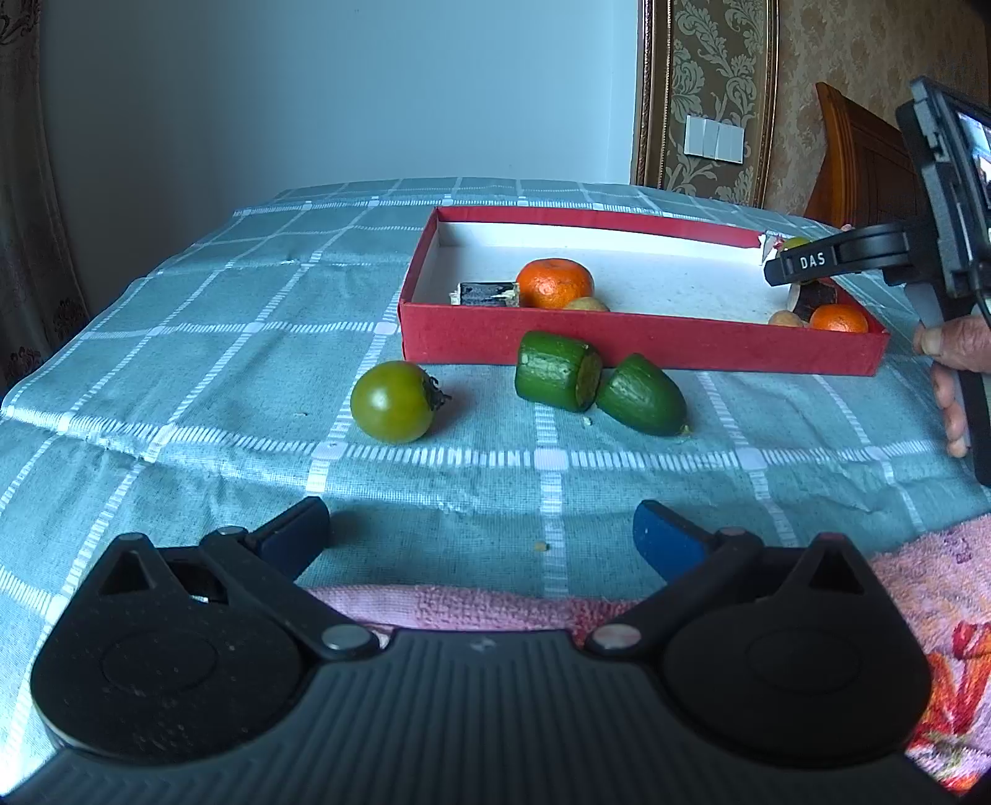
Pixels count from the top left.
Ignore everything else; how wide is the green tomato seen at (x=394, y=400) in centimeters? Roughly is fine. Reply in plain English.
For the green tomato seen at (x=394, y=400), the width is 3 cm.

